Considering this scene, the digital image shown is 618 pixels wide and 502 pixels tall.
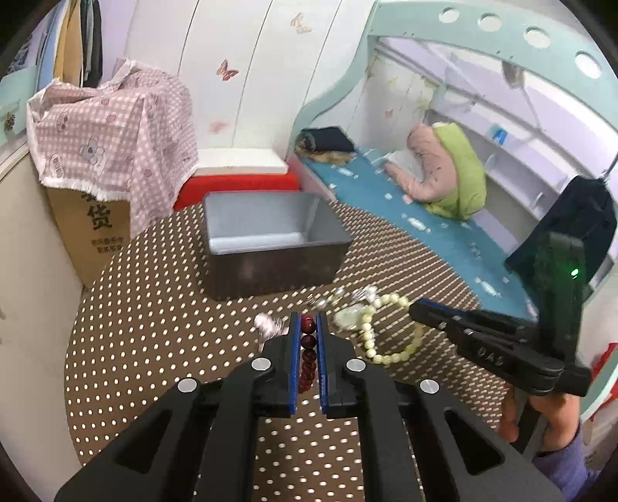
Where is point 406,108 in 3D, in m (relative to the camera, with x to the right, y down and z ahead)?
(0.788, -1.244, 1.570)

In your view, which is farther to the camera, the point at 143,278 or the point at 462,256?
the point at 462,256

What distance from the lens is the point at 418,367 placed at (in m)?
0.228

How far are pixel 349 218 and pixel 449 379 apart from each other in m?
0.300

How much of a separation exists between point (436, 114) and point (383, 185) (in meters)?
1.058

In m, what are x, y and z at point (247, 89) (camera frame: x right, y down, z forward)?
(-0.370, -0.996, 1.109)

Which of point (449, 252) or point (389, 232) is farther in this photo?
point (449, 252)

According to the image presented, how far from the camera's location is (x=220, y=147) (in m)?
1.312

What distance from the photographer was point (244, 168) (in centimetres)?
118.0

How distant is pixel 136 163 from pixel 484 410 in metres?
0.883

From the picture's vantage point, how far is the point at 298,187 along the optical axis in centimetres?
143.8

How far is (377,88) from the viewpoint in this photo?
137.7 centimetres

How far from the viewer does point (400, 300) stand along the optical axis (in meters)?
0.222

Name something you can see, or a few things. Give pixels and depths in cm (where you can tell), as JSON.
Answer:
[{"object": "brown dotted table", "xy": [154, 328], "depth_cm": 18.3}, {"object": "pink checked cloth", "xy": [115, 128]}, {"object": "blue bed", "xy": [405, 216], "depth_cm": 117.6}, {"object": "dark red bead bracelet", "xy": [308, 350]}, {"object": "grey open box", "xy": [270, 239]}]

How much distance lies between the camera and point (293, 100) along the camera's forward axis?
127.9 cm

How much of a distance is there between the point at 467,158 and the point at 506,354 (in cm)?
158.4

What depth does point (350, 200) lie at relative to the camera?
3.641 ft

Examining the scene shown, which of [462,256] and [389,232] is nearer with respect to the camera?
[389,232]
